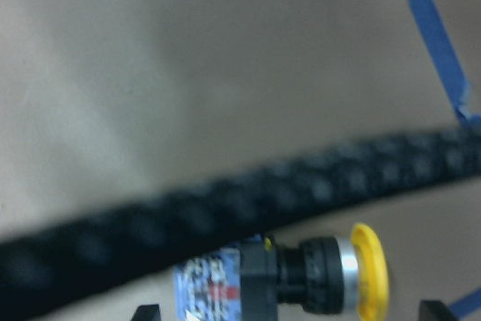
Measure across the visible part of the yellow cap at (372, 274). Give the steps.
Real span ≈ 1.1 cm
Edge pixels: (358, 276), (387, 273)
Apparent span = √((387 − 358)² + (276 − 273)²) = 29 px
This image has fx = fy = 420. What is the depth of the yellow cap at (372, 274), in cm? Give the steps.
Distance from the camera = focal length × real span ÷ apparent span = 420 × 1.1 ÷ 29 = 15.9 cm
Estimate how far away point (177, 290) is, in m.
0.162
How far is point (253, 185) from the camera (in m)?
0.178
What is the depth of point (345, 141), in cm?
17.9
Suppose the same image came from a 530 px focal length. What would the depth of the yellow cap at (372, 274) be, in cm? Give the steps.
Distance from the camera = focal length × real span ÷ apparent span = 530 × 1.1 ÷ 29 = 20.1 cm
